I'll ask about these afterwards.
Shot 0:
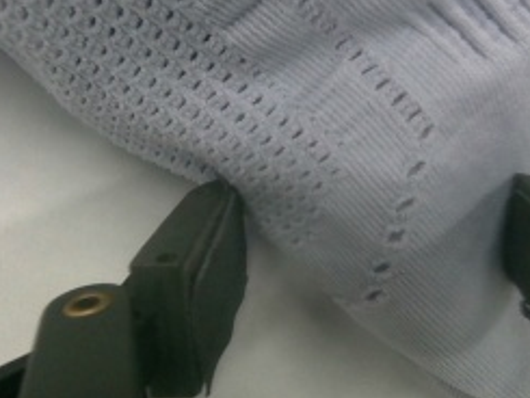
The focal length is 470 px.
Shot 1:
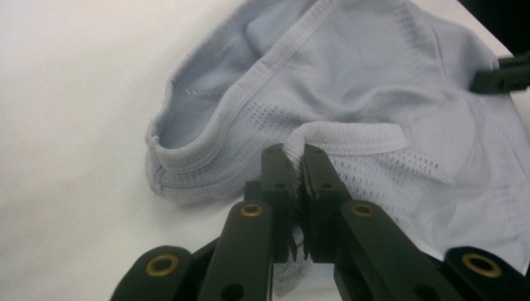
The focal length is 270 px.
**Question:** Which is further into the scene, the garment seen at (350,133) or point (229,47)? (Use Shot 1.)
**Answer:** point (229,47)

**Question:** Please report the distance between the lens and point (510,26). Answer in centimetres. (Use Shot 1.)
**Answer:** 43

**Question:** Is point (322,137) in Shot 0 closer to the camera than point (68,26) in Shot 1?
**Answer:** Yep

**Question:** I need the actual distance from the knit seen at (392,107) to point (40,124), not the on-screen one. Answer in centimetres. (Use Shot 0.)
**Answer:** 9

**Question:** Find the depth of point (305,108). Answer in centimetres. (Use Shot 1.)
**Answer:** 18

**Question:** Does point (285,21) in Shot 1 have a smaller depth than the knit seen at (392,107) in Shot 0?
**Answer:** Nope

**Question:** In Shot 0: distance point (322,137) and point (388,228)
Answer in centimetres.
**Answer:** 2

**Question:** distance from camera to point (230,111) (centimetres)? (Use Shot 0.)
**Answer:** 8

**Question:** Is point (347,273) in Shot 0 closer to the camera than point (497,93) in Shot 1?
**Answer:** Yep

